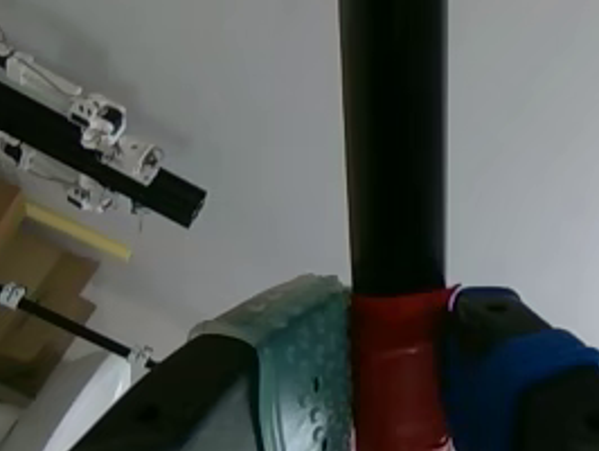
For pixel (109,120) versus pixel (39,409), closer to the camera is pixel (109,120).
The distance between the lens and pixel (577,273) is 1.67 m.
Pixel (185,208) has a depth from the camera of 1.78 m.
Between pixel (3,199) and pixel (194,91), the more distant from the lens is pixel (3,199).
